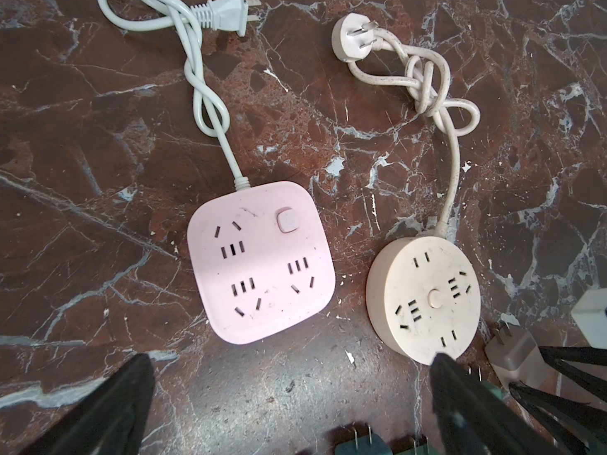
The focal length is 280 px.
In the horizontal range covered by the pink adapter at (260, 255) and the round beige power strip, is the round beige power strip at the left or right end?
Right

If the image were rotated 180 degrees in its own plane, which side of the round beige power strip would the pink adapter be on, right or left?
Right

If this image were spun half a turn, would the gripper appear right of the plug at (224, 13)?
No

